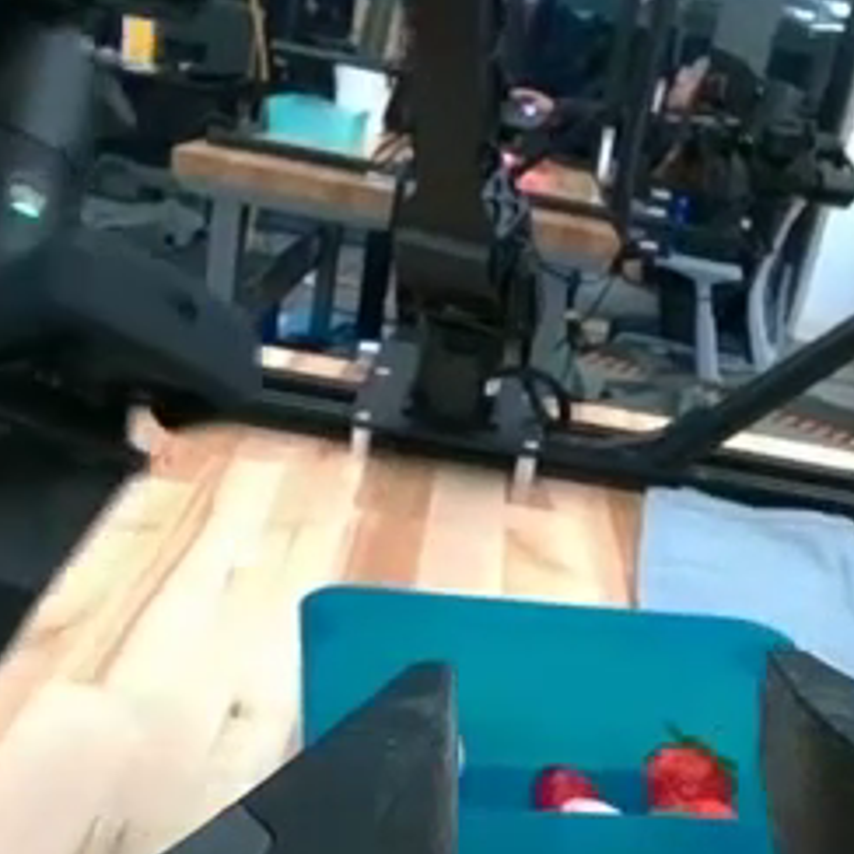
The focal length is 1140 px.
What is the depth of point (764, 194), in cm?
206.2
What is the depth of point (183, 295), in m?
0.26
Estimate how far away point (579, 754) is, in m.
0.44
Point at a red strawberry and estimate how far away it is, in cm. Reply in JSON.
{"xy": [684, 771], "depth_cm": 40.7}
